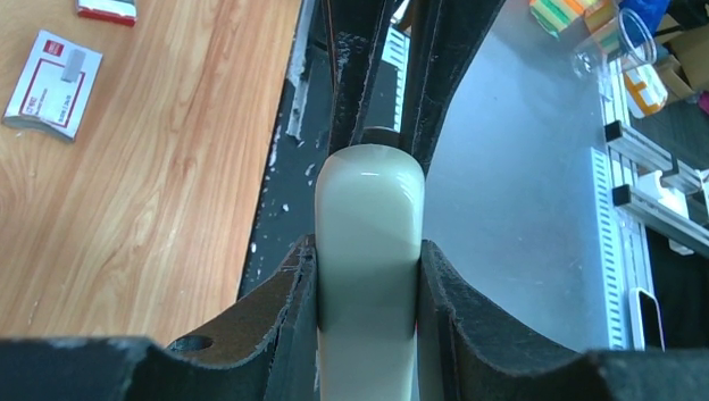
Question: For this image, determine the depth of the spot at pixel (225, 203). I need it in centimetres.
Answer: 37.7 cm

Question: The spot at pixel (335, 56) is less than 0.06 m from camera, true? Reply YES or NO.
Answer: NO

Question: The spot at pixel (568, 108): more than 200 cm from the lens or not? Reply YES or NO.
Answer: NO

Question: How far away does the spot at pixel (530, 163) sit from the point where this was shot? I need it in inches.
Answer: 24.0 in

